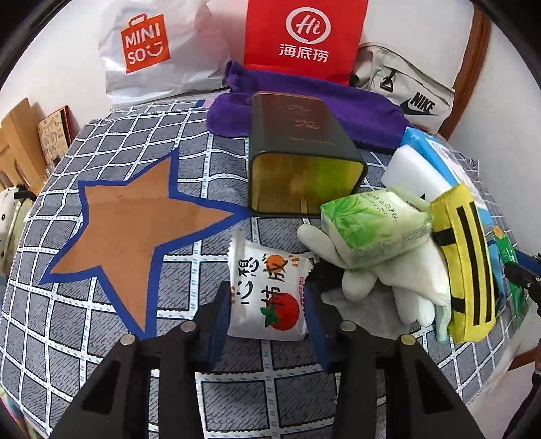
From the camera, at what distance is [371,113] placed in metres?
0.328

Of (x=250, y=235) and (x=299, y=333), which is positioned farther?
(x=250, y=235)

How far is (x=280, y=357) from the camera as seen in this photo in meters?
0.107

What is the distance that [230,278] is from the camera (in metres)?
0.119

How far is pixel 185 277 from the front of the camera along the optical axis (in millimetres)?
127

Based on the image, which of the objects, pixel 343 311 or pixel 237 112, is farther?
pixel 237 112

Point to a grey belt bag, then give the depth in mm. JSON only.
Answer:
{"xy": [406, 88], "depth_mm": 307}

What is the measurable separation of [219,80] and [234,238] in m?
0.331

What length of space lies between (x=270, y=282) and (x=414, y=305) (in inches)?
4.18

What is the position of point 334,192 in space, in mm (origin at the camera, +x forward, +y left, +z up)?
(146, -50, 31)

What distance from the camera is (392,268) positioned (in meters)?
0.120

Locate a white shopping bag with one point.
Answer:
(159,51)

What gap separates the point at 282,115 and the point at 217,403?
0.200m

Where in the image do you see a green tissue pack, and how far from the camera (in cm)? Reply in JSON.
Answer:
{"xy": [375, 226], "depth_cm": 11.8}

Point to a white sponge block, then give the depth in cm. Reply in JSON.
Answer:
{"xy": [416, 172], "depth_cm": 15.4}

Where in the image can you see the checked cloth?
(101, 338)

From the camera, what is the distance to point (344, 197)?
140 mm

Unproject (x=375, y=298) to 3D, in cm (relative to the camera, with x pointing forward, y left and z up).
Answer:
(13.2, -8.0, -4.6)

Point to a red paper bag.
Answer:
(304, 34)

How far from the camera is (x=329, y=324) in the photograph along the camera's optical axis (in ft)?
0.259

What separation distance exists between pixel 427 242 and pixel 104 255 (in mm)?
242

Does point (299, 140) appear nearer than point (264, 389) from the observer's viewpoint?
No

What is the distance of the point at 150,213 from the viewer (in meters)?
0.151
